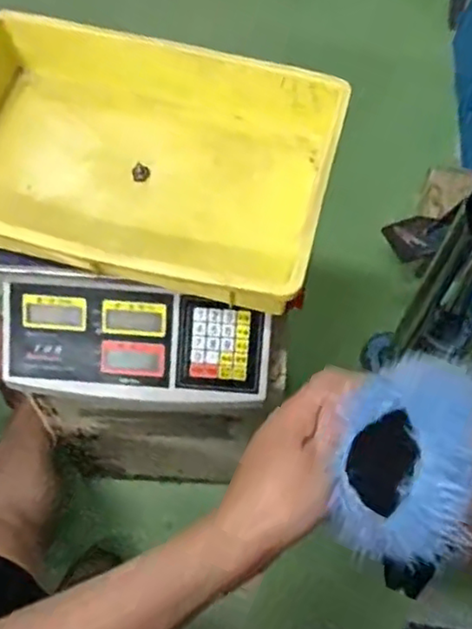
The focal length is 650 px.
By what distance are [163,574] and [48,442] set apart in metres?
0.534

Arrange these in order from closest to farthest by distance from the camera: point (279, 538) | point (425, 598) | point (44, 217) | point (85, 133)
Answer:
point (279, 538), point (44, 217), point (85, 133), point (425, 598)

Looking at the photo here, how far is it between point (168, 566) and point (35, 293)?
363 millimetres

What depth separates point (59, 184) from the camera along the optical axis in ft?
2.113

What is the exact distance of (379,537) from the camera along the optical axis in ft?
1.188

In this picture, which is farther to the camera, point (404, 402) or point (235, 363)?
point (235, 363)

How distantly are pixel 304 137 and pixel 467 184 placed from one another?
0.674 m

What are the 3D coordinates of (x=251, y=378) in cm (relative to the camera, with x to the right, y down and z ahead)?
(1.5, 6.3, 63.1)

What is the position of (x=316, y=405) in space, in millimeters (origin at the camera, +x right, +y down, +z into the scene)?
(50, 56, 395)

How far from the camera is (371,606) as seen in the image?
94.2cm

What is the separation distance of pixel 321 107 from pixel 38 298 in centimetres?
33.1

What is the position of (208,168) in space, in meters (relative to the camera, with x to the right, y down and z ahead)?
(-0.028, -0.146, 0.677)

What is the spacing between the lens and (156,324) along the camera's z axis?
633 millimetres

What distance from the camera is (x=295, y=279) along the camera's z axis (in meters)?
0.544

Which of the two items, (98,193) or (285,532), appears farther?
(98,193)

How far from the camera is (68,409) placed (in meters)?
0.779

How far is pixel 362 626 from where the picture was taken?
3.069ft

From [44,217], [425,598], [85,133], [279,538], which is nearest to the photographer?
[279,538]

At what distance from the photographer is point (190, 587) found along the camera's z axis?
1.122ft

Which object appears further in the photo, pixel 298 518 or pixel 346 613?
pixel 346 613

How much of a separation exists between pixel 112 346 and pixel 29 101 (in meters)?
0.274

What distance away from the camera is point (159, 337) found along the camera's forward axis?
0.634 meters

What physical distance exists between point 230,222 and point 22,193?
0.198 meters
